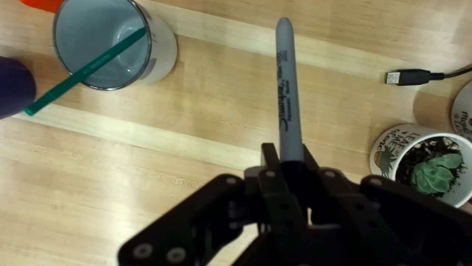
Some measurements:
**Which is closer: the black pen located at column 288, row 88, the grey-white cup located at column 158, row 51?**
The black pen, by the look of it.

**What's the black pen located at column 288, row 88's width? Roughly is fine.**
Around 1 centimeter across.

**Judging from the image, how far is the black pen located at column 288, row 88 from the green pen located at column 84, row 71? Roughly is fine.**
About 15 centimeters, straight-line.

